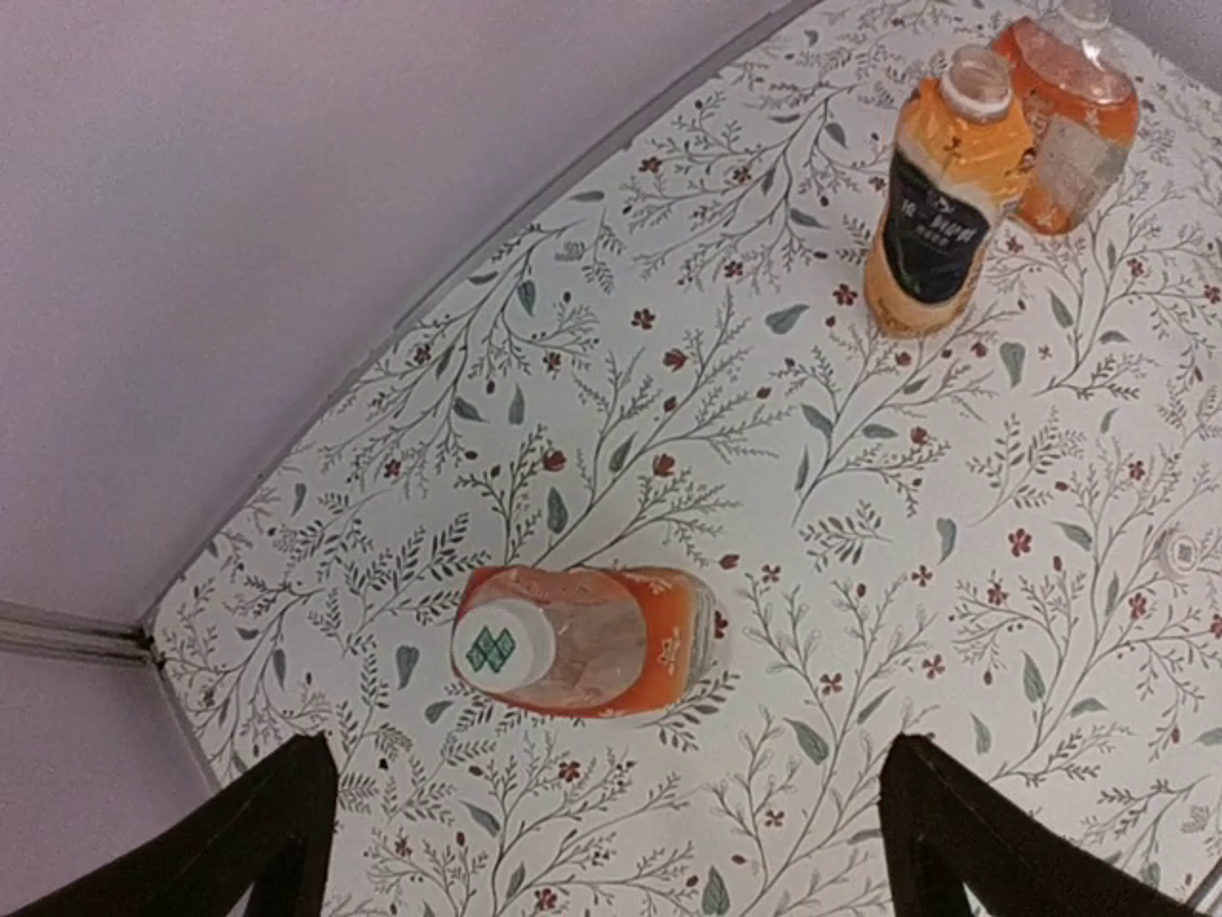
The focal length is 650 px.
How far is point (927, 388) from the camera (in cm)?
38.5
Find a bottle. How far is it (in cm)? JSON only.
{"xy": [961, 161], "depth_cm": 23.2}
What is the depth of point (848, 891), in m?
0.304
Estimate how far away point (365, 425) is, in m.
0.485
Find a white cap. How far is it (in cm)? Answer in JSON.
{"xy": [503, 644], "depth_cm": 19.9}
